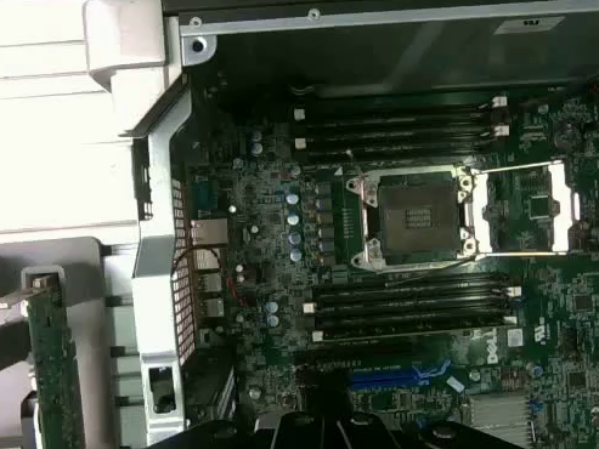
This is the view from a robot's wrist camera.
depth offset the point at (299, 284) relative to the point at (526, 5)	143 mm
the point at (425, 198) to the point at (299, 284) dist	112 mm
the point at (516, 92) to the point at (276, 228) straight line	202 mm
sensor-to-point at (235, 375) distance	347 mm
